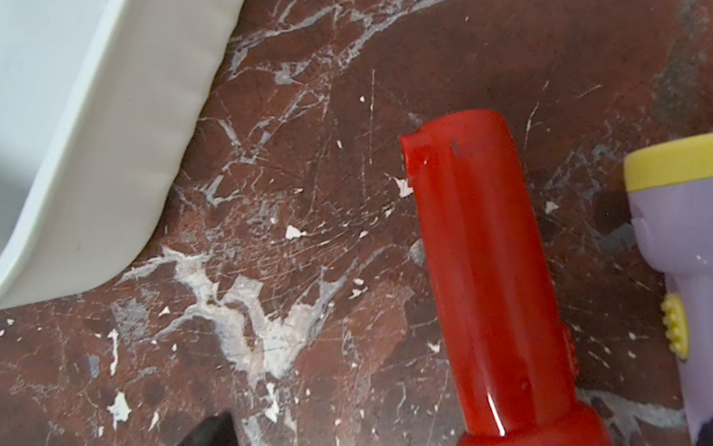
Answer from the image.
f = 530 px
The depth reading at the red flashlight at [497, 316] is 0.153m.
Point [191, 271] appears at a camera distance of 0.234m.
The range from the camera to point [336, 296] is 0.210m.
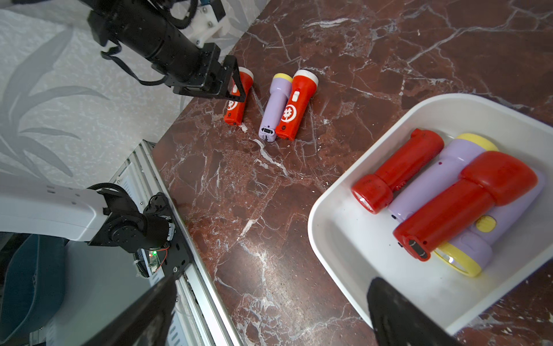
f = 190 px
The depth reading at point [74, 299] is 0.515m.
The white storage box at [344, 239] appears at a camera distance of 0.285m.
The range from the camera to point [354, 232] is 0.282m.
